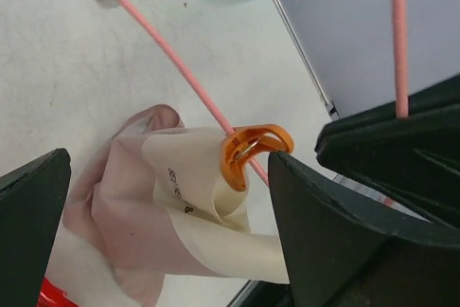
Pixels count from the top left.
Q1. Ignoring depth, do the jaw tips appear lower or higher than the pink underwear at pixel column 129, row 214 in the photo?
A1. higher

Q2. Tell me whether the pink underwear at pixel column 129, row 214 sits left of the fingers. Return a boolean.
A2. true

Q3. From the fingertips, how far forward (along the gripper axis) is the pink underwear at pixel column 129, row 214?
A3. 1.5 inches

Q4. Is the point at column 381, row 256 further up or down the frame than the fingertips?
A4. down

